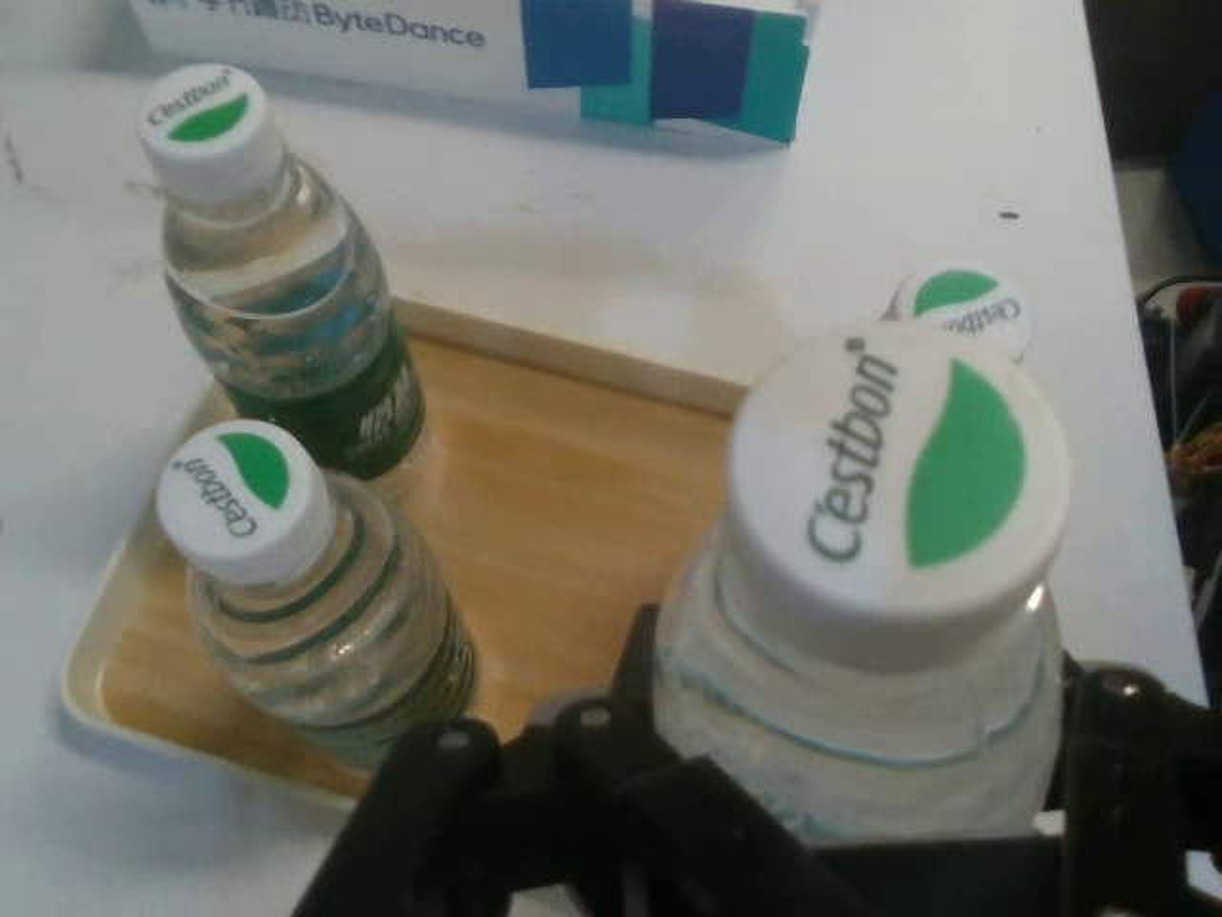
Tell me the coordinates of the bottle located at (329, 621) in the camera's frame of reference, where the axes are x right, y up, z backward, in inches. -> (-2.6, -1.5, -10.6)
